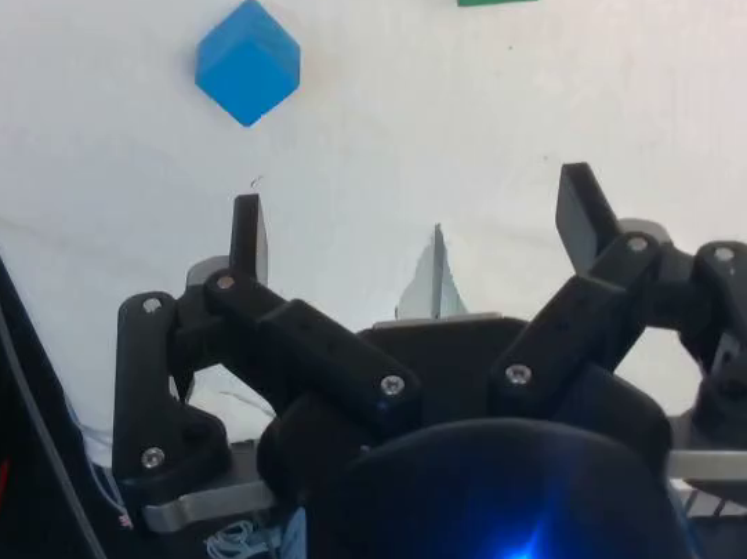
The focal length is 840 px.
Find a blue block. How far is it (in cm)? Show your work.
Location: (247, 57)
Edge pixels: (213, 28), (282, 100)
Size in pixels = √((282 − 213)² + (100 − 28)²) = 100 px
Real size ≈ 6.9 cm
Distance from the camera = focal length × real size / size in pixels = 840 × 6.9 / 100 = 58.0 cm
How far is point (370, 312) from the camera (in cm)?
78.1
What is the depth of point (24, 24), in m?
0.58
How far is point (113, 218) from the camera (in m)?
0.70
